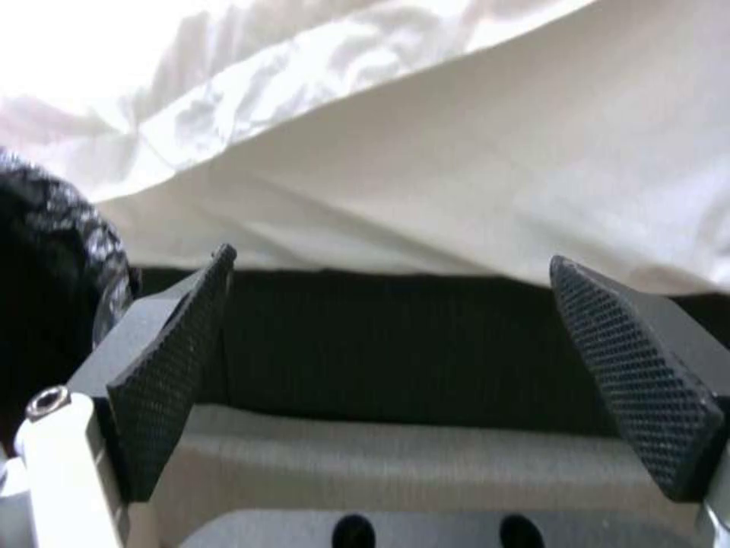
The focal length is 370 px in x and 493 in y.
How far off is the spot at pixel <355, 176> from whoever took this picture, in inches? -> 10.4 in.
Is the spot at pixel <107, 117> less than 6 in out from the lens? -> No.
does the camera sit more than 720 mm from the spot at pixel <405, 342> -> No.
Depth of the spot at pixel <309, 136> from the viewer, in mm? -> 249 mm.
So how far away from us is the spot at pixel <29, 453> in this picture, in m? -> 0.062 m.
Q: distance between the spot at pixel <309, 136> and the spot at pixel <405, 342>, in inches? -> 5.9 in.
